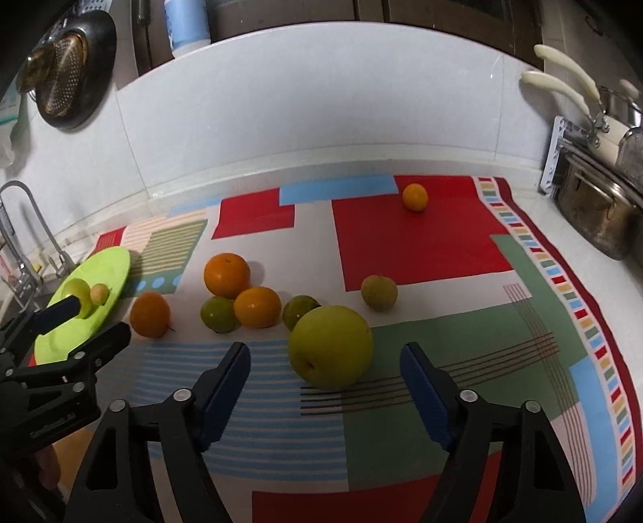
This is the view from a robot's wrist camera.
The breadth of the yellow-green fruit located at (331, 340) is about 46 mm.
